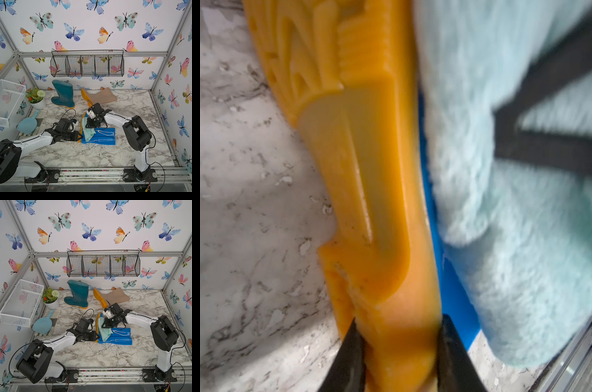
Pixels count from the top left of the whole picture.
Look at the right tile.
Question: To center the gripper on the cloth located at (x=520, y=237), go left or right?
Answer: right

